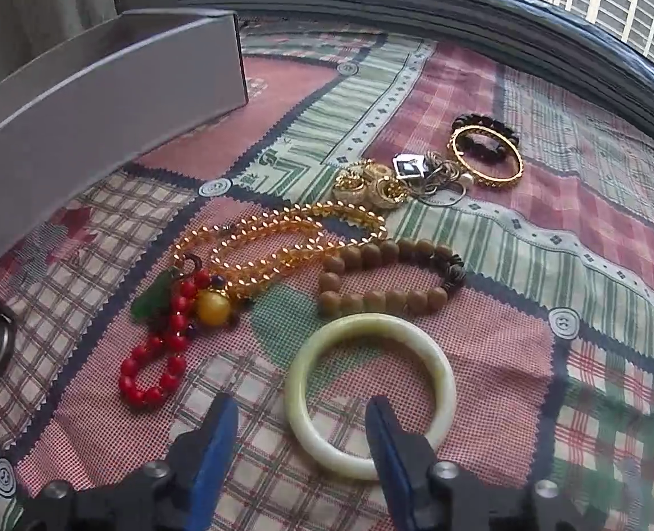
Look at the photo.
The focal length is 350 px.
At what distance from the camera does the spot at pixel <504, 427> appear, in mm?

141 mm

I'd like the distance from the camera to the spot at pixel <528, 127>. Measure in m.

0.309 m

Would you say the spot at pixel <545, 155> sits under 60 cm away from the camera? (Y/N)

Y

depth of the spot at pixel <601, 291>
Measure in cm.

18.8 cm

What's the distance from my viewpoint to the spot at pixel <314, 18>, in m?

0.489 m

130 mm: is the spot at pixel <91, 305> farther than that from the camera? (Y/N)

Y

